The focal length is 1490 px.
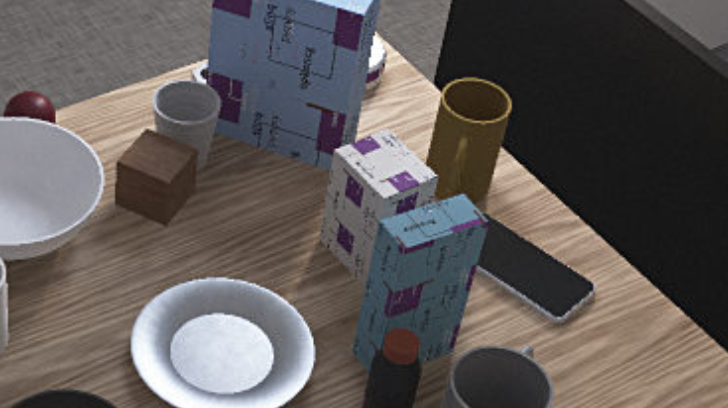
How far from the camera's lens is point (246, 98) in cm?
155.9

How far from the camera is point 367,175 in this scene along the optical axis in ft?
4.62

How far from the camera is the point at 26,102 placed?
1.52m

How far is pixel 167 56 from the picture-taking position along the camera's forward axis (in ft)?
9.68

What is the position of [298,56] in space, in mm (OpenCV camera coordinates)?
(-66, -149, 1502)

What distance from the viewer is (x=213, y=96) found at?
1535mm

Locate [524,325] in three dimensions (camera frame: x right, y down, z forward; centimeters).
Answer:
(15.3, 11.8, 146.4)

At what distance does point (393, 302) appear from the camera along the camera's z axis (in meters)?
1.31

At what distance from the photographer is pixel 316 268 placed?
4.856 ft

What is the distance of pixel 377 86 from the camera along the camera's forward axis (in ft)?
5.58

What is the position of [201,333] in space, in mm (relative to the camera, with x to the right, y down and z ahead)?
(-152, 122, 1391)

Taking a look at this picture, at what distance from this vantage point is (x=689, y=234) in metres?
1.73
